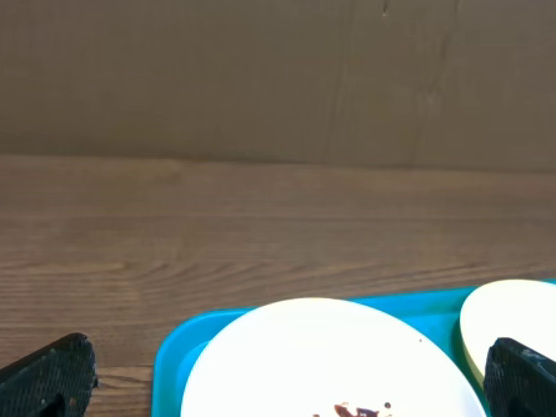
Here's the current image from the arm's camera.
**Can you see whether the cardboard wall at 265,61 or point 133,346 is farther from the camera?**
The cardboard wall at 265,61

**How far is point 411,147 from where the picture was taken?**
62.6 centimetres

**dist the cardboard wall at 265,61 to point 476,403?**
45.1 centimetres

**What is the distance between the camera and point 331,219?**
48.6 centimetres

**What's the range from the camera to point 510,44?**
55.9 centimetres

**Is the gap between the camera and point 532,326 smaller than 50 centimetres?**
Yes

